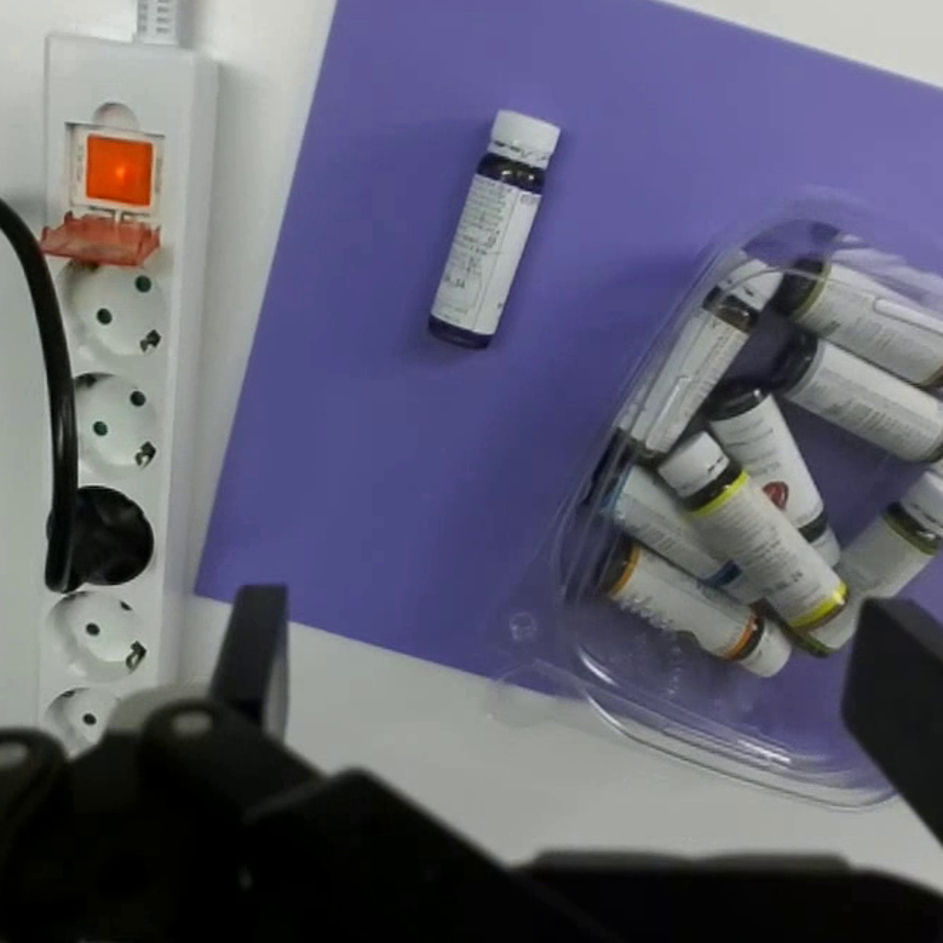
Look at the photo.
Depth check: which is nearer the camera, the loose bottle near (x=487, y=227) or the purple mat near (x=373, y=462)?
The closer one is the loose bottle.
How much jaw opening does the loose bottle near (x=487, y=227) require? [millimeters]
Maybe 24 mm.
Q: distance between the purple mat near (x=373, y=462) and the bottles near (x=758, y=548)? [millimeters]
That's roughly 146 mm.
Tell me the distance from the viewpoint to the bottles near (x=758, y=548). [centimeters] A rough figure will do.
It's roughly 37 cm from the lens.
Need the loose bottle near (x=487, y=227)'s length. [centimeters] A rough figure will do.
Best guess, 8 cm.
